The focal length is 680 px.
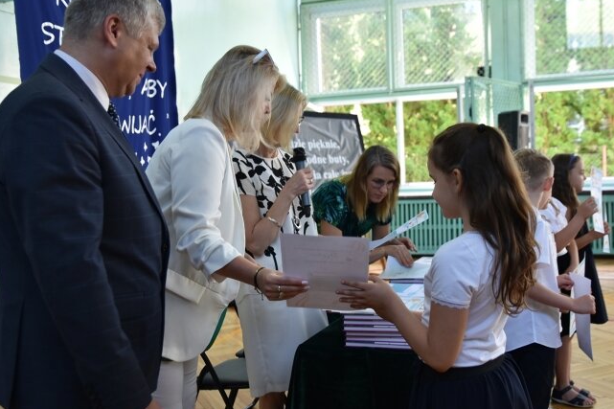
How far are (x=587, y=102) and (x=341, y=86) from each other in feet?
11.4

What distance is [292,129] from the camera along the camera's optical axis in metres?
2.42

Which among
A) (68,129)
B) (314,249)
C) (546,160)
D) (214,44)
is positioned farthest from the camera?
(214,44)

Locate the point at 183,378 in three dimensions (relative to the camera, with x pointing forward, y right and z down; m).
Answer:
(1.77, -0.32, 0.46)

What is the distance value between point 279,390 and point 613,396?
86.1 inches

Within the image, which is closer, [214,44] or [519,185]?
[519,185]

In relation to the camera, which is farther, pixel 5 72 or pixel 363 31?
pixel 363 31

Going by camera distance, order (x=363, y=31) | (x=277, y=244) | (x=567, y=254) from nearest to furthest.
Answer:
(x=277, y=244), (x=567, y=254), (x=363, y=31)

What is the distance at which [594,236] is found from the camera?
10.7 feet

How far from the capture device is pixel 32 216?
1046 millimetres

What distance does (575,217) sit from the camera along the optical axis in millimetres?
2997

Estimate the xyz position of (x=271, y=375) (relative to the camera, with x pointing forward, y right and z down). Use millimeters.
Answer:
(2287, -120, 581)

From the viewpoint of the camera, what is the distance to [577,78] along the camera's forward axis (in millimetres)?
9010

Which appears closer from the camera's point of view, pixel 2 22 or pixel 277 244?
pixel 277 244

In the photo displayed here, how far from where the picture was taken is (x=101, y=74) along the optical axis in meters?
1.28

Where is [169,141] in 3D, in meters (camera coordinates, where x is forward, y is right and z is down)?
(1.72, -0.35, -0.16)

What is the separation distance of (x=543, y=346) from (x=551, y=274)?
27 cm

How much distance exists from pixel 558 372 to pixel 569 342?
0.19m

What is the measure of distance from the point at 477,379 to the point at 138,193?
912mm

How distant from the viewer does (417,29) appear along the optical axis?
973 centimetres

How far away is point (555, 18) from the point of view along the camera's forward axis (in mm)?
9126

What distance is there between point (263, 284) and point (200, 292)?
0.17 metres

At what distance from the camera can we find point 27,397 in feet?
3.67
